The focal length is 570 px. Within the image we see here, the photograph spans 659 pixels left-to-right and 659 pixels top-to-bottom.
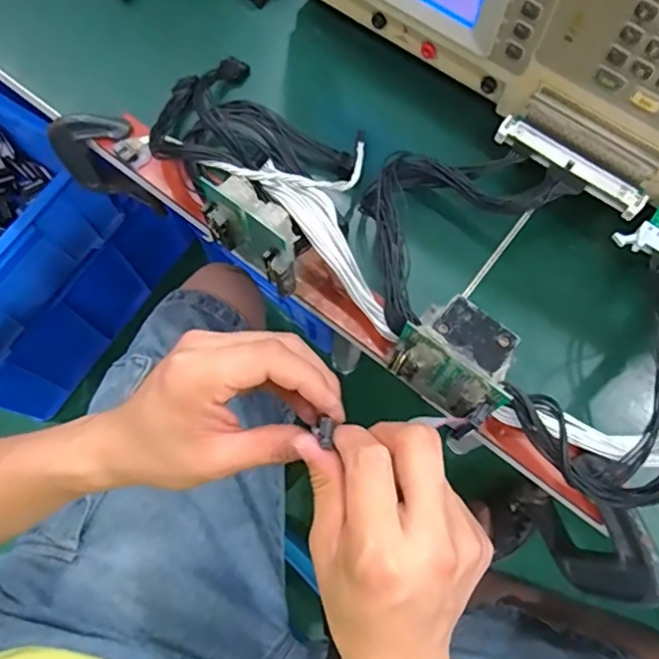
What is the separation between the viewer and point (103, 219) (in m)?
0.860

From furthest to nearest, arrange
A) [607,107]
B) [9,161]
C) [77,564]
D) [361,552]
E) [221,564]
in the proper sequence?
[9,161] > [221,564] > [77,564] > [607,107] > [361,552]

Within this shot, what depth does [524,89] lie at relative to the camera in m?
0.371

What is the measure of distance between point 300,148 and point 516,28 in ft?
0.497

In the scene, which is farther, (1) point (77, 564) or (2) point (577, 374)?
(1) point (77, 564)

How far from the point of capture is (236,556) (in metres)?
0.501

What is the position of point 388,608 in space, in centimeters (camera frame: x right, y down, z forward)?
(2.5, 12.0, 24.6)

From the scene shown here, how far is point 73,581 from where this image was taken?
0.437 metres

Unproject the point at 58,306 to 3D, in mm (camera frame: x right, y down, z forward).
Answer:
(-438, -38, 923)

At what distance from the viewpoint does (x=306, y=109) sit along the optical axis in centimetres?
41.3

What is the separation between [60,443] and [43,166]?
71.6 centimetres

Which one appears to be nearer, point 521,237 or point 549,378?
point 549,378

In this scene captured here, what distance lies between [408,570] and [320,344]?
898mm

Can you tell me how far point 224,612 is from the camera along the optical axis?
18.23 inches

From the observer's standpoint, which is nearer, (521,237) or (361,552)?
(361,552)

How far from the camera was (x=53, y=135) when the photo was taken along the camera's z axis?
0.399m

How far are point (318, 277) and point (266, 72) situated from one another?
173 millimetres

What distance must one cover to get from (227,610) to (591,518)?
0.969 feet

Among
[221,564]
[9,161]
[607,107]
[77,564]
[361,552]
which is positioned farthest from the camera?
[9,161]

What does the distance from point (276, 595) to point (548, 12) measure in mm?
480

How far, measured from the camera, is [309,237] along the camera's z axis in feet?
1.114

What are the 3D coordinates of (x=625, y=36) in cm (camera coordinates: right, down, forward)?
(15.6, -15.5, 30.2)

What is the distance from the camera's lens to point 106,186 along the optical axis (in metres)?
0.465
